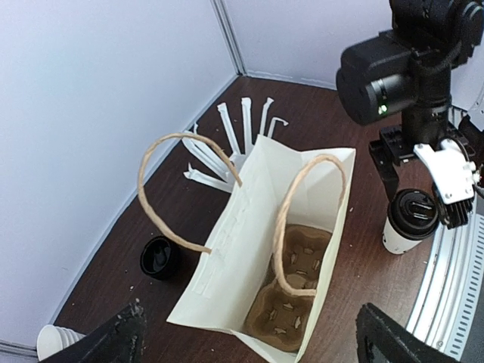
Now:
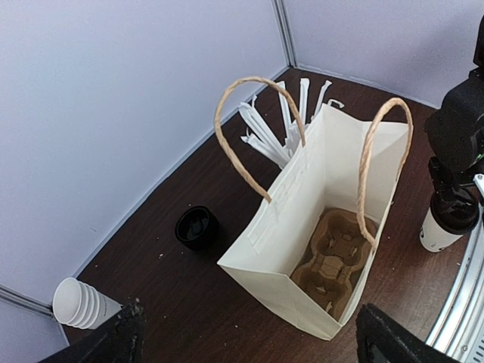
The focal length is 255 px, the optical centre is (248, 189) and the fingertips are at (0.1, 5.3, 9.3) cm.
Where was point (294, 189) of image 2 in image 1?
[237, 229]
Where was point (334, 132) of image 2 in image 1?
[275, 161]
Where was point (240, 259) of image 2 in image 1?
[189, 313]
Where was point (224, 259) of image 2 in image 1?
[173, 317]
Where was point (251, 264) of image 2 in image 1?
[202, 313]
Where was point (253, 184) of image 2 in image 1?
[187, 245]
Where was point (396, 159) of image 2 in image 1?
[337, 186]
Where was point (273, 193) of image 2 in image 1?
[212, 243]
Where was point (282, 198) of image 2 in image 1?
[224, 243]
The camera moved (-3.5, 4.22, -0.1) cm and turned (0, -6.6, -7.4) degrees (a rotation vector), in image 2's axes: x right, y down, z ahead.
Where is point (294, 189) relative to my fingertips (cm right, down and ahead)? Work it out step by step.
Same point in image 1: (237, 229)
Lens distortion: small
With the camera's turn undone = (237, 229) rotated by (0, 6.6, 7.4) degrees = (261, 229)
Disparity in y = 229 − 189 = 40 px
Pixels from centre = 229 − 189 = 40 px
Depth = (focal length × move down − pixels from centre × move ahead) / disparity = (255 × 4.22 − 40 × (-0.1)) / 40 = (1076.1 − (-4)) / 40 = 1080.1 / 40 = 27.0 cm
Right of the camera = (x − centre x) × depth / focal length = (294 − 248) × 27.0 / 255 = 4.9 cm
Down from the camera = (y − centre y) × depth / focal length = (189 − 189) × 27.0 / 255 = 0.0 cm
Offset = (right, down, depth) − fingertips = (4.9, 0.0, 27.0) − (0.1, 5.3, 9.3) = (4.8, -5.3, 17.7) cm
Would the fingertips close on that exact spot? no
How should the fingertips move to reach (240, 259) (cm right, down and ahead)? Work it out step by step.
Same point in image 1: (189, 313)
Lens distortion: too large to triangulate
Depth ≈ 21.2 cm
Right of the camera ≈ -0.7 cm
Down from the camera ≈ 6.0 cm
Offset = (right, down, depth) − fingertips = (-0.7, 6.0, 21.2) − (0.1, 5.3, 9.3) = (-0.8, 0.7, 11.9) cm
Would the fingertips close on that exact spot? no
